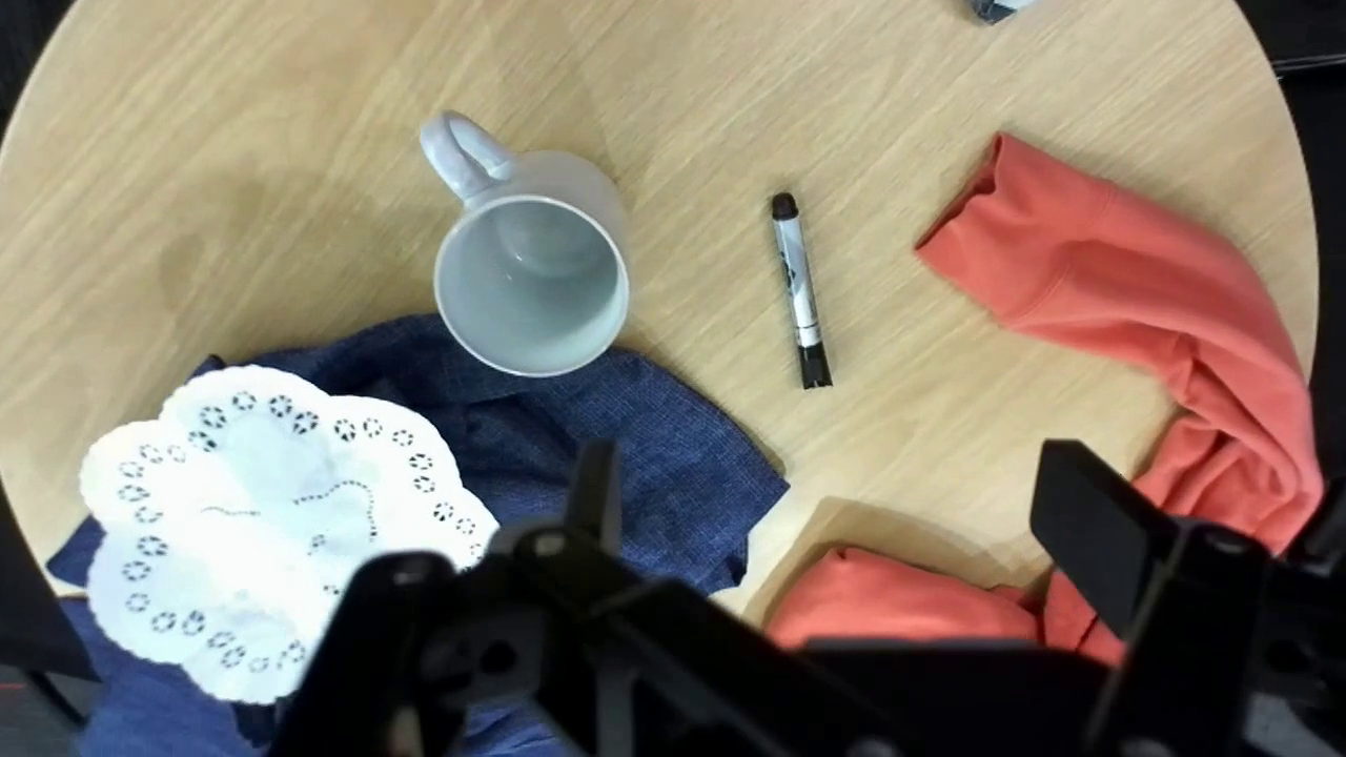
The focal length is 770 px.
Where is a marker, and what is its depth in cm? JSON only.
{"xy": [815, 374], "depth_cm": 50.4}
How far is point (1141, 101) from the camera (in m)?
0.453
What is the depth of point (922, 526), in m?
0.586
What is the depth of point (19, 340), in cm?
47.9
